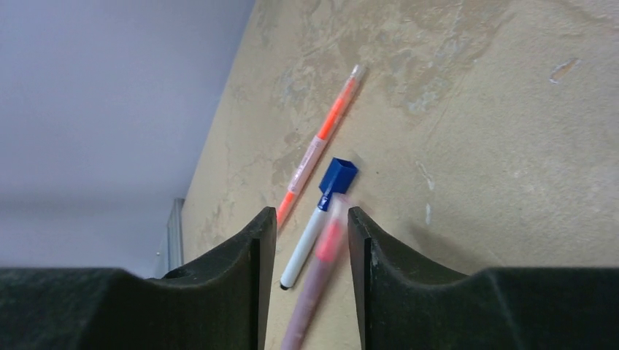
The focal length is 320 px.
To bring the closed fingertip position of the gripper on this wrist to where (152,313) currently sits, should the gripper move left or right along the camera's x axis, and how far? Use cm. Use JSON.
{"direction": "left", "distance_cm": 2.1}

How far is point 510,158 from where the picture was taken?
0.12m

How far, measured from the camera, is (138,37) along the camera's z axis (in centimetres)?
46.7

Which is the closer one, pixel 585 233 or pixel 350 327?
pixel 585 233

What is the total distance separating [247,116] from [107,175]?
36.1 cm

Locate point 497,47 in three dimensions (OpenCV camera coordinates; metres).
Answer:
(0.075, -0.054, 0.128)

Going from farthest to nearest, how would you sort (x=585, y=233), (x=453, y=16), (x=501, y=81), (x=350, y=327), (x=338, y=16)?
(x=338, y=16), (x=350, y=327), (x=453, y=16), (x=501, y=81), (x=585, y=233)

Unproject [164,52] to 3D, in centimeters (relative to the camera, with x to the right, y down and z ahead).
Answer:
(-23.5, -19.7, 48.8)

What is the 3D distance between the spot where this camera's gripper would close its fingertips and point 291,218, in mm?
98

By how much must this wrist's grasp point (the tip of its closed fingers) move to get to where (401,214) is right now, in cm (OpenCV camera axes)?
(4.4, 0.2, 0.5)

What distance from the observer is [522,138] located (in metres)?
0.11

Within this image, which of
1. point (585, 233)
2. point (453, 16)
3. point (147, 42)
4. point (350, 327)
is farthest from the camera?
point (147, 42)

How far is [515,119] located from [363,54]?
0.376 ft

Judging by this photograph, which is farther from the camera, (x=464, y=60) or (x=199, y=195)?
(x=199, y=195)

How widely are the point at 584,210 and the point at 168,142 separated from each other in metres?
0.59

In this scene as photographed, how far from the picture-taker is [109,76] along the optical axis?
19.11 inches

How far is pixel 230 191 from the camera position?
1.260 feet

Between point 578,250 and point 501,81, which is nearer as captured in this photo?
point 578,250

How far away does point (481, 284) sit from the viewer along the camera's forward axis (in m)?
0.04

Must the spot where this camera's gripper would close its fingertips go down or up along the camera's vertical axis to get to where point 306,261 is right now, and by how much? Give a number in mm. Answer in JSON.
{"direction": "down", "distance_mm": 41}

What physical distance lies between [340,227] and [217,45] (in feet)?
1.41

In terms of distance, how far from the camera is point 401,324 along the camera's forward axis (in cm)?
6.0

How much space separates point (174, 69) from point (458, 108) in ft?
1.61

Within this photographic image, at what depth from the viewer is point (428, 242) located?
0.14 m

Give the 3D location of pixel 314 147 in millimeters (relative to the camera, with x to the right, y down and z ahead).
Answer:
(-1, -22, 221)

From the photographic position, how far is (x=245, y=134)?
1.220 ft

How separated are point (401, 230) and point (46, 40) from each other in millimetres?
554
